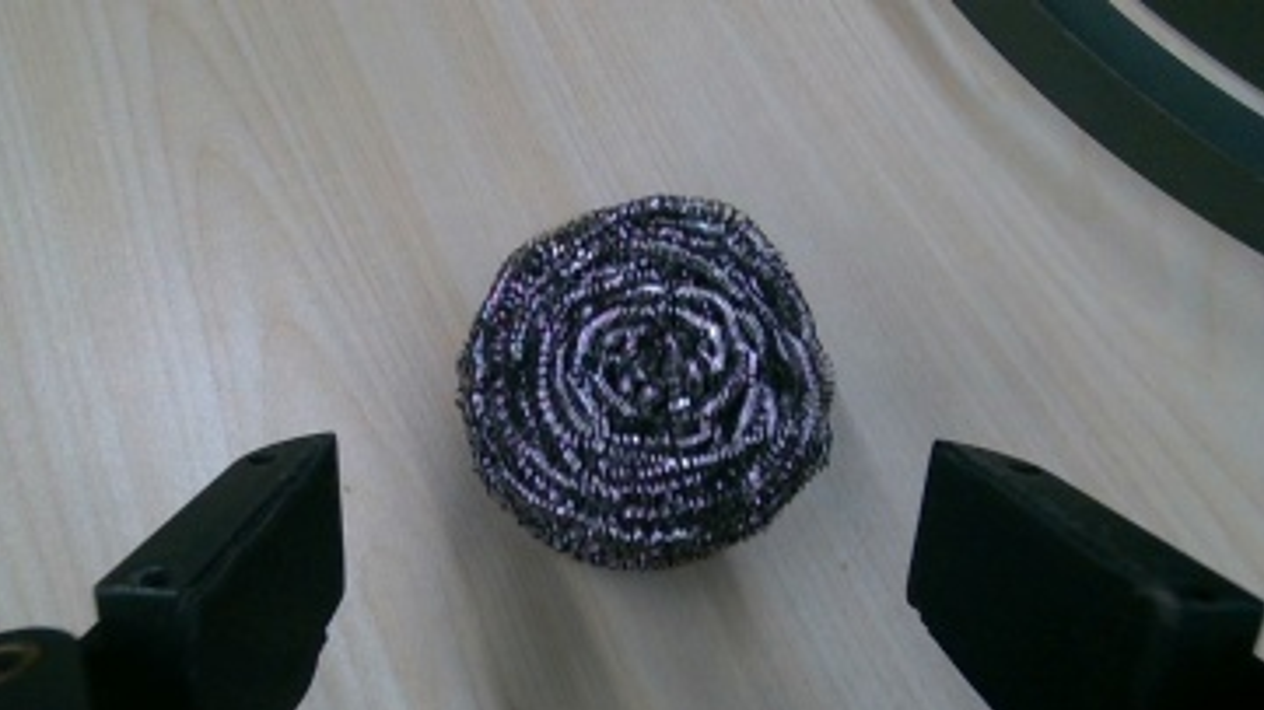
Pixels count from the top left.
Operator: Check whether the width of the steel-wool scrubber ball at (649,386) is under 10 cm. Answer in JSON.
Robot: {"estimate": true}
Operator: What distance is the steel-wool scrubber ball at (649,386) from the camera at? Measure in centimeters. Answer in JSON.
Robot: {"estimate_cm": 11.0}
